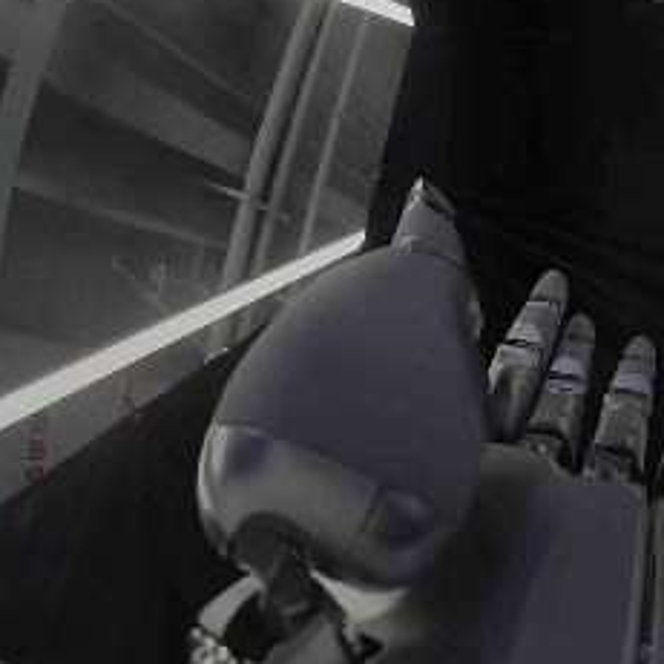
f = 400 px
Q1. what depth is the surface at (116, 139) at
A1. 1.98 m.

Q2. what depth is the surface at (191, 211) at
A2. 2.39 m.

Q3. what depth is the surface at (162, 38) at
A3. 1.89 m.

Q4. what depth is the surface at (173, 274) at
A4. 2.54 m.

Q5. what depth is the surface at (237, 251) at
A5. 2.25 m.

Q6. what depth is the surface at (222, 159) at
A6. 2.23 m.

